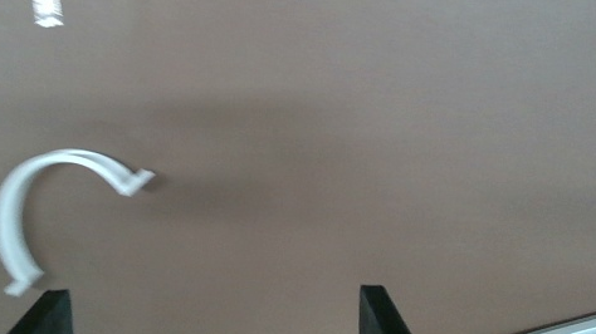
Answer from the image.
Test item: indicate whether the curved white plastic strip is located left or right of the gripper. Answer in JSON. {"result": "left"}
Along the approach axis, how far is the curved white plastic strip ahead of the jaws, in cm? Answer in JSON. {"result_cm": 33.2}
